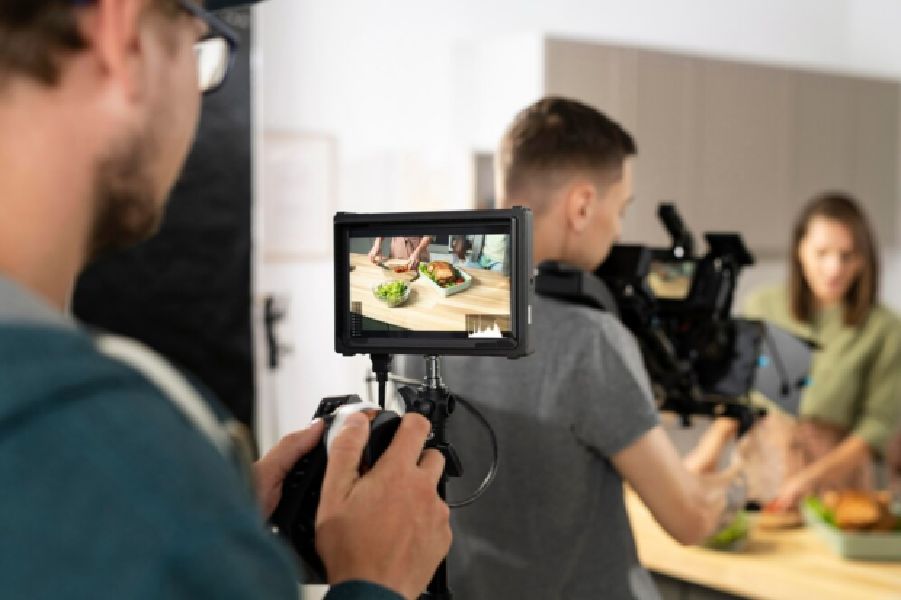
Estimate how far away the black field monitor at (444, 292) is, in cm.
69.9
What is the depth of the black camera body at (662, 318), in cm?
125.5
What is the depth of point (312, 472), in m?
0.62
